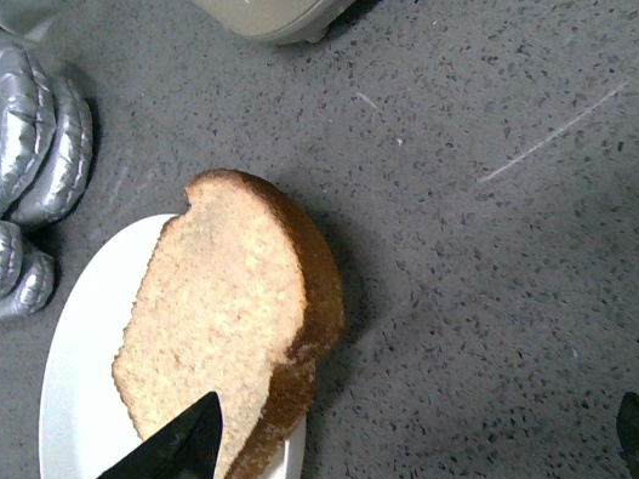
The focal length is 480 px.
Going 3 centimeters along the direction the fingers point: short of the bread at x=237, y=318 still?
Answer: yes
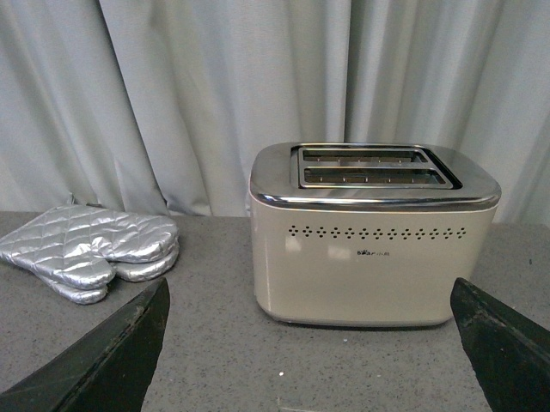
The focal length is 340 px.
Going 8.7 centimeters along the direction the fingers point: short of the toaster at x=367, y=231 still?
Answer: yes
